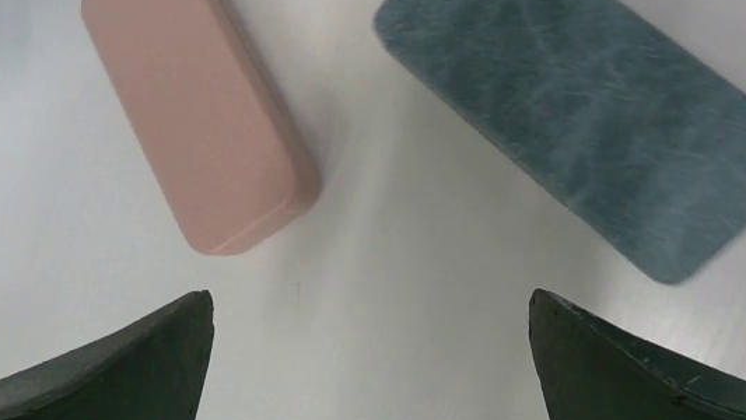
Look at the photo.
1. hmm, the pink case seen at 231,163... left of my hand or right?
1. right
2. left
2
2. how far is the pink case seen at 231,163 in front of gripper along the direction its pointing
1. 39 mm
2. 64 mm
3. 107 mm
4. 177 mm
3
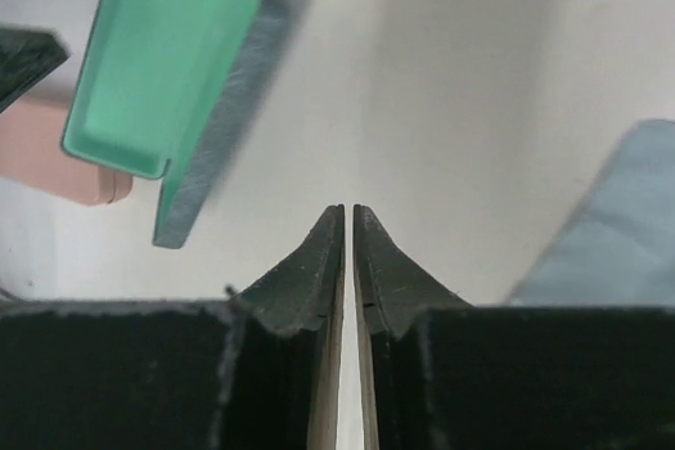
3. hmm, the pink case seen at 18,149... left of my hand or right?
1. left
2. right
1
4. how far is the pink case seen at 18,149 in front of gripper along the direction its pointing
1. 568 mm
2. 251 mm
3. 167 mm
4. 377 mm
3
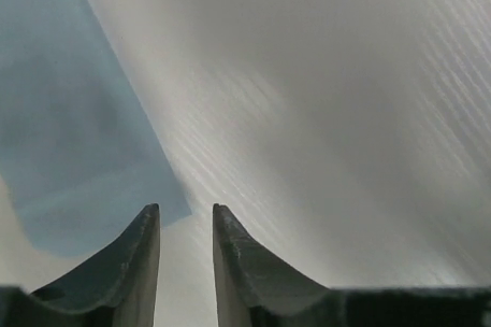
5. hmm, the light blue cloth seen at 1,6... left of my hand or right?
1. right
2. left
2
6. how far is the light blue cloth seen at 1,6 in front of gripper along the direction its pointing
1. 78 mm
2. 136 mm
1
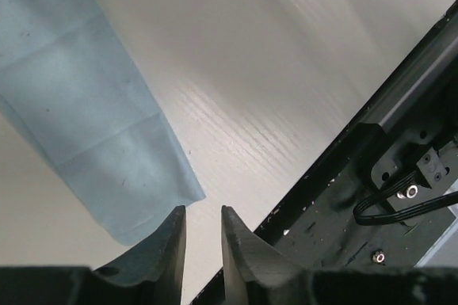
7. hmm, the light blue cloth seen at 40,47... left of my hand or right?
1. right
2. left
2
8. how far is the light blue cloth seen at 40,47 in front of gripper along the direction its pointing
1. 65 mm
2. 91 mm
1
